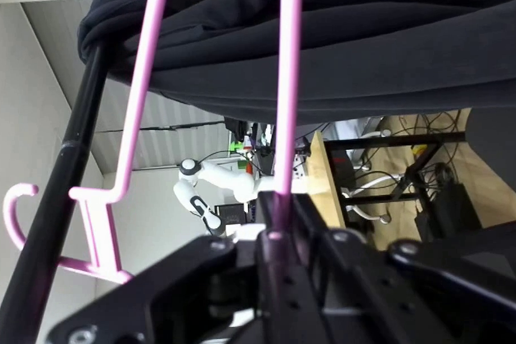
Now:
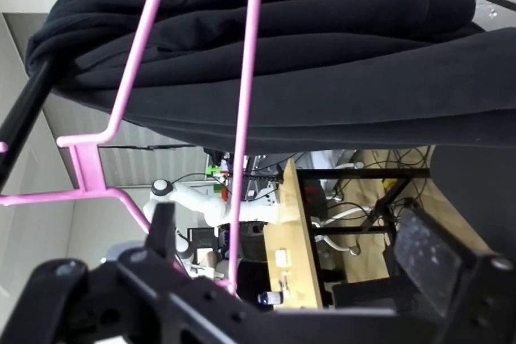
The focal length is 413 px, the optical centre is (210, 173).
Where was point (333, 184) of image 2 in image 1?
[360, 154]
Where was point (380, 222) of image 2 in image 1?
[411, 189]
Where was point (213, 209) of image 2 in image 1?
[242, 185]
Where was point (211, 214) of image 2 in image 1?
[240, 190]
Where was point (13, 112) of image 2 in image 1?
[80, 99]
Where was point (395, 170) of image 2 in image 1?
[425, 136]
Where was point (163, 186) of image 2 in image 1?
[191, 165]
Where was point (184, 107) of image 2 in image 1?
[232, 84]
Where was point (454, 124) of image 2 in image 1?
[498, 84]
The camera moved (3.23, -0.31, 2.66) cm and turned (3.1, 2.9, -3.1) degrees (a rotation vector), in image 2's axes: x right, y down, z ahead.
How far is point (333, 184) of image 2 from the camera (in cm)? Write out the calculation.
Match in image 1: (360, 154)
Lens distortion: small
Corrected for the turn = (360, 154) rotated by (-3.1, -2.9, 3.1) degrees = (337, 184)
Disparity in x = 337 − 333 = 4 px, too small to triangulate
Estimated depth ≈ 343.7 cm
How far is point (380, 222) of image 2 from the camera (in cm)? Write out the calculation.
Match in image 1: (411, 189)
Lens distortion: small
Corrected for the turn = (411, 189) rotated by (-3.1, -2.9, 3.1) degrees = (385, 221)
Disparity in x = 385 − 380 = 5 px, too small to triangulate
Estimated depth ≈ 264.1 cm
